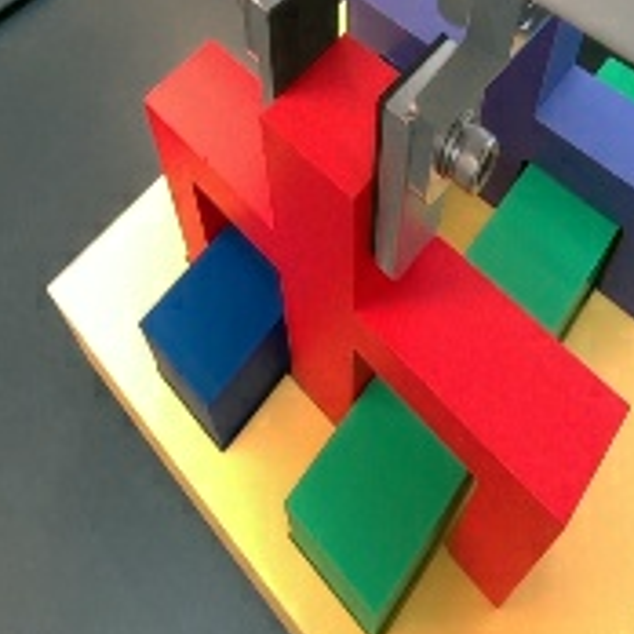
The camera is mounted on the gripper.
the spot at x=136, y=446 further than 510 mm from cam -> no
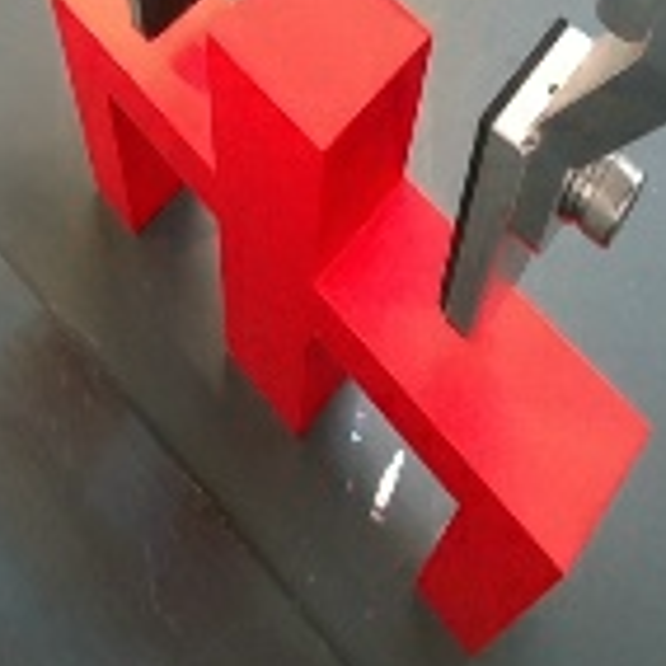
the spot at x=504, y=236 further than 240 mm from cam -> no
